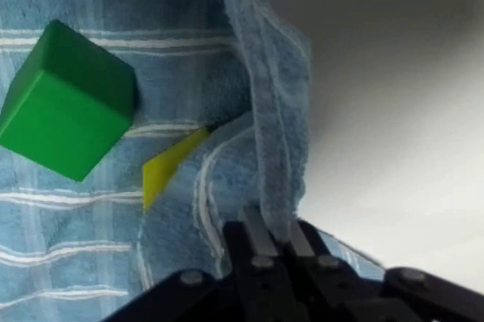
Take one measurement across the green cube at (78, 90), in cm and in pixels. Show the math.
Physical size ≈ 6.8 cm
Opposite edges: (35, 162), (104, 49)
Size in the image = √((104 - 35)² + (162 - 49)²) = 132 px
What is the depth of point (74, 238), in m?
0.361
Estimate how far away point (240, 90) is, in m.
0.276
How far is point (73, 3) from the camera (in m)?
0.241
